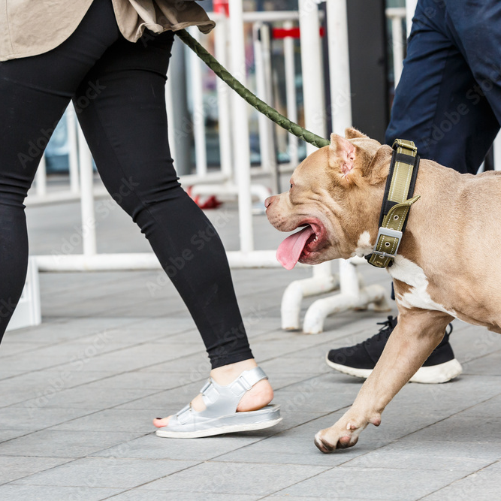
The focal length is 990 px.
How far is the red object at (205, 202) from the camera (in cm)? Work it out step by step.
Opposite edges: (186, 190), (222, 204)
Actual size ≈ 36.2 cm
Size in the image = √((222 - 186)² + (204 - 190)²) = 39 px
Depth = focal length × actual size / size in the image = 990 × 36.2 / 39 = 918.9 cm
